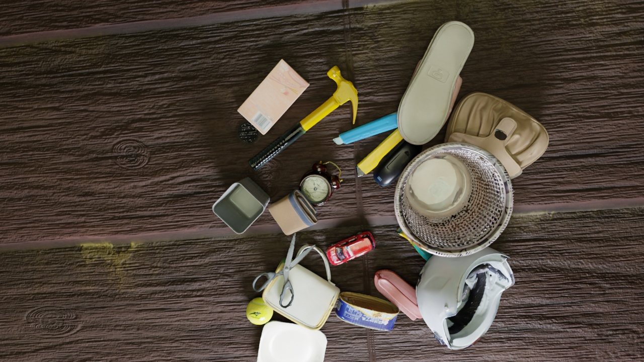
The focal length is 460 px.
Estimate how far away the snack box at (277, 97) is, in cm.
105.1
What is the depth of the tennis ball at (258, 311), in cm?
112.6
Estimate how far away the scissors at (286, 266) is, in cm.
108.2
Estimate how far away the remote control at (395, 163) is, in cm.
105.6
